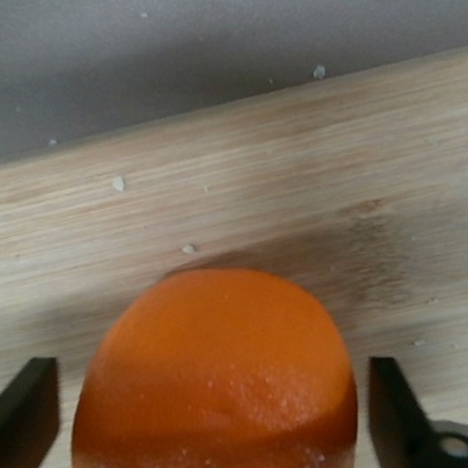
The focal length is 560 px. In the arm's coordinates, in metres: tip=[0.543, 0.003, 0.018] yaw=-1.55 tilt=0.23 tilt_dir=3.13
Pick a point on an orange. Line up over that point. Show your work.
Orange: pixel (216, 379)
Going straight down, the gripper lands at: (219, 323)
Error right in the image: about 0.005 m
Error up in the image: about 0.028 m, after correcting for the viewing angle (in raw pixels, the point is below the landing spot)
Image right, in the arm's axes = (cos(yaw), sin(yaw)) = (cos(-1.55), sin(-1.55)) = (0.021, -1.000)
Image up, in the arm's axes = (-sin(yaw), cos(yaw)) = (1.000, 0.021)
Move = error right * image right + error up * image up = 0.005 * (0.021, -1.000) + 0.028 * (1.000, 0.021) = (0.028, -0.004) m
New position = tip + move = (0.543, 0.003) + (0.028, -0.004) = (0.571, -0.001) m
Length of the move = sqrt(0.028^2 + (-0.004)^2) = 0.028 m
Lined up already (within 0.02 m)? 0.028 >= 0.02, so no
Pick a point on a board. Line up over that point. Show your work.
Board: pixel (358, 199)
Going straight down, the gripper lands at: (219, 323)
Error right in the image: about 0.043 m
Error up in the image: about 0.048 m
Image right, in the arm's axes = (cos(yaw), sin(yaw)) = (cos(-1.55), sin(-1.55)) = (0.021, -1.000)
Image up, in the arm's axes = (-sin(yaw), cos(yaw)) = (1.000, 0.021)
Move = error right * image right + error up * image up = 0.043 * (0.021, -1.000) + 0.048 * (1.000, 0.021) = (0.049, -0.042) m
New position = tip + move = (0.543, 0.003) + (0.049, -0.042) = (0.592, -0.039) m
Length of the move = sqrt(0.049^2 + (-0.042)^2) = 0.065 m
Lined up already (within 0.02 m)? 0.065 >= 0.02, so no
